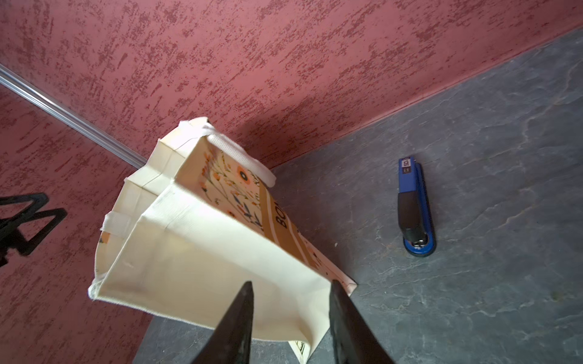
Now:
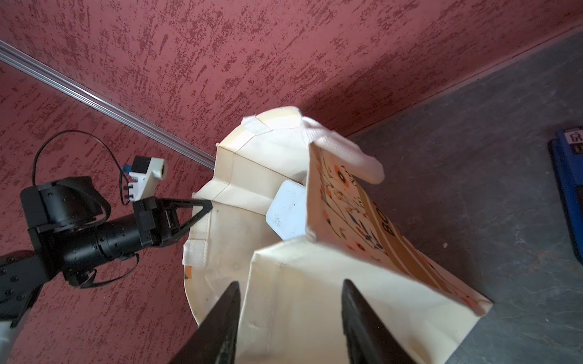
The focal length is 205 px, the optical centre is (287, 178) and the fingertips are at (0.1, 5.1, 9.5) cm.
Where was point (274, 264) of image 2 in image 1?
[159, 228]
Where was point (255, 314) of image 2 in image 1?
[133, 256]
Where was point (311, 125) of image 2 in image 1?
[206, 127]
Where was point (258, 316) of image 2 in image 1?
[136, 258]
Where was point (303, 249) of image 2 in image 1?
[177, 205]
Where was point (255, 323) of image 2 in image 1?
[132, 263]
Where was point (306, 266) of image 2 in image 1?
[190, 232]
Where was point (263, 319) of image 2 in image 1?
[140, 262]
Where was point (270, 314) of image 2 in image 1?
[148, 260]
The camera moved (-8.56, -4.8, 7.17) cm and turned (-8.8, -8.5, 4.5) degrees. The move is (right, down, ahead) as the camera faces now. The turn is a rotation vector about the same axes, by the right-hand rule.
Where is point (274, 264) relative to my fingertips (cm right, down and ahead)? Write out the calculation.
Match in image 1: (159, 228)
Lens distortion: small
With the camera's turn undone = (159, 228) rotated by (8.8, 8.5, -4.5) degrees = (203, 201)
Disparity in x = 203 - 274 = -71 px
Pixels from centre = 203 - 287 = -84 px
Depth = (focal length · move right - pixels from centre · move ahead) / disparity = (205 · (-8.56) - (-84) · 7.17) / (-71) = (-1754.8 - (-602.28)) / (-71) = -1152.52 / (-71) = 16.2 cm
Right of the camera ≈ -1.0 cm
Down from the camera ≈ 6.4 cm
From the fingertips = (right, down, depth) - fingertips = (-1.0, 6.4, 16.2) - (0.1, 5.1, 9.5) = (-1.1, 1.3, 6.7) cm
Is that point where the fingertips would close? no
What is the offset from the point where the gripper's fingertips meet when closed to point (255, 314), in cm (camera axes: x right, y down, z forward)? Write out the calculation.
Match in image 1: (133, 256)
Lens distortion: small
With the camera's turn undone = (133, 256) rotated by (8.8, 8.5, -4.5) degrees = (186, 226)
Disparity in y = 226 - 314 = -88 px
Pixels from centre = 226 - 178 = 48 px
Depth = (focal length · move down - pixels from centre · move ahead) / disparity = (205 · (-4.8) - 48 · 7.17) / (-88) = (-984 - 344.16) / (-88) = -1328.16 / (-88) = 15.1 cm
Right of the camera ≈ -2.4 cm
Down from the camera ≈ 9.4 cm
From the fingertips = (right, down, depth) - fingertips = (-2.4, 9.4, 15.1) - (0.1, 5.1, 9.5) = (-2.5, 4.3, 5.6) cm
Is that point where the fingertips would close? no
